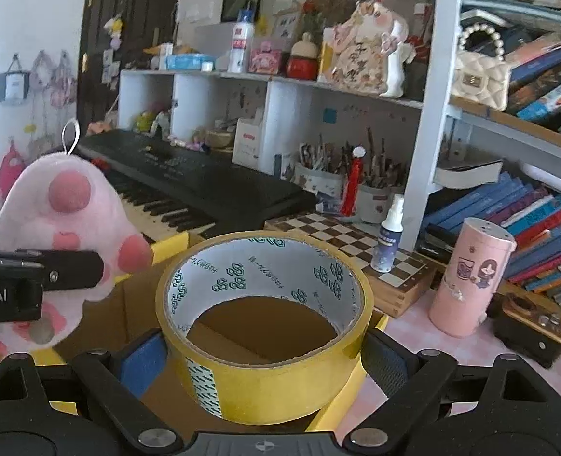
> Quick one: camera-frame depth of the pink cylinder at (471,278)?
448 mm
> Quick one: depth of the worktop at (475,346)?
459 mm
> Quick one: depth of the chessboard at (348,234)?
654 mm
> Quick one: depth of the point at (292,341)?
357 mm
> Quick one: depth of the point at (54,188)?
138 mm
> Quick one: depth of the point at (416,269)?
565 mm
